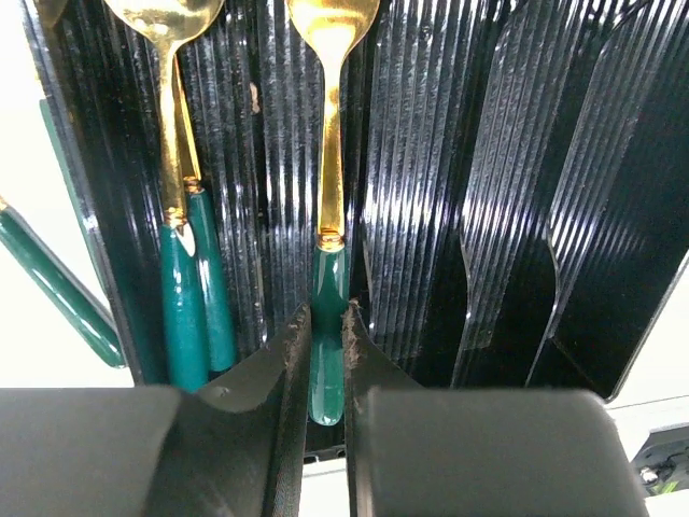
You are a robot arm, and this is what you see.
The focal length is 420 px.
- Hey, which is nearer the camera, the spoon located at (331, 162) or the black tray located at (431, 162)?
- It looks like the spoon is nearer.
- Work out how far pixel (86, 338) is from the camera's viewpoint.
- 17.7 cm or so.
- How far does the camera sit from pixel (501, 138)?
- The depth is 17.1 cm.
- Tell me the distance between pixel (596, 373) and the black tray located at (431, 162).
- It comes to 14.5 cm.
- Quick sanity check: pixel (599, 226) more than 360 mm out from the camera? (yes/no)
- No
